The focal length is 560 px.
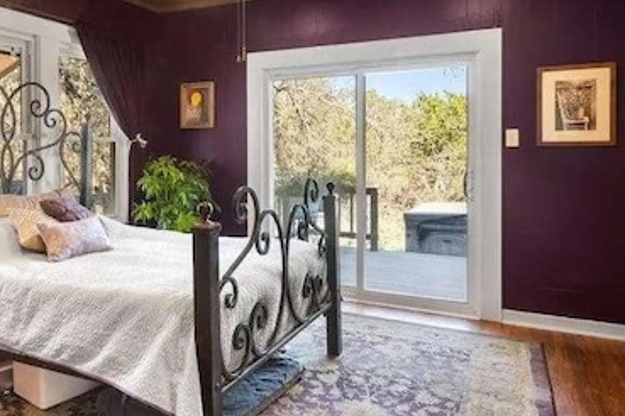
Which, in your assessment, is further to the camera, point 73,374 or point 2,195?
point 2,195

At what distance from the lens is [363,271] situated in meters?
4.83

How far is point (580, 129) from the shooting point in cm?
409

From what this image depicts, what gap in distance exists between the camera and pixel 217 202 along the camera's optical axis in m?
5.23

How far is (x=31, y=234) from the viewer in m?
2.84

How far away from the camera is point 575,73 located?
13.3 feet

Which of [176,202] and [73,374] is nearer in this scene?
[73,374]

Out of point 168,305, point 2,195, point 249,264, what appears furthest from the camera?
point 2,195

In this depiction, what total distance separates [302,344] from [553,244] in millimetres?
1931

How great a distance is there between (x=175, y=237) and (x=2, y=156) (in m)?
1.43

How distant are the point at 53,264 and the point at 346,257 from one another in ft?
9.04

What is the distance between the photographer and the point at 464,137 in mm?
4487

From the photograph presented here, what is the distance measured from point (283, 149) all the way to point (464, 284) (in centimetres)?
185

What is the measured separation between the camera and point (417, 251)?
4.76m

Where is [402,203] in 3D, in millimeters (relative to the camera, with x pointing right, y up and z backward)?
(698, 46, -4715)

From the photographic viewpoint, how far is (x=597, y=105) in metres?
4.04

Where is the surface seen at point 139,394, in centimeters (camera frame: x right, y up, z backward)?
(-63, -68, -201)

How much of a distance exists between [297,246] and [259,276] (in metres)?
0.57

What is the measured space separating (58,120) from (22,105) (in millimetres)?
287

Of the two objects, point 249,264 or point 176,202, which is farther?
point 176,202

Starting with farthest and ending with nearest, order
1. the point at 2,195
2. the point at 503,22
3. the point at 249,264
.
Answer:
the point at 503,22 → the point at 2,195 → the point at 249,264

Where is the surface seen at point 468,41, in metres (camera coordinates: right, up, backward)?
(1.13, 1.24, -4.29)

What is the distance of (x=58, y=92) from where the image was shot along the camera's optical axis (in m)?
4.01
